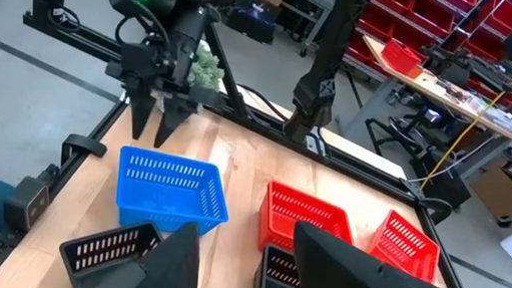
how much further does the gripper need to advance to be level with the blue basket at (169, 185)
39.0 centimetres
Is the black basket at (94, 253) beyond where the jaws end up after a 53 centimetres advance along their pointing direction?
No
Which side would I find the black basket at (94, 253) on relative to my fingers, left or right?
Left
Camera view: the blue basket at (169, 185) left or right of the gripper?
Left
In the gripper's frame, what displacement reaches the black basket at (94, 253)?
Left 15.1 centimetres / down 15.4 centimetres / forward 22.2 centimetres
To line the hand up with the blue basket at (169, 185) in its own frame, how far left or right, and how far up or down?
Left 8.8 centimetres / down 13.7 centimetres
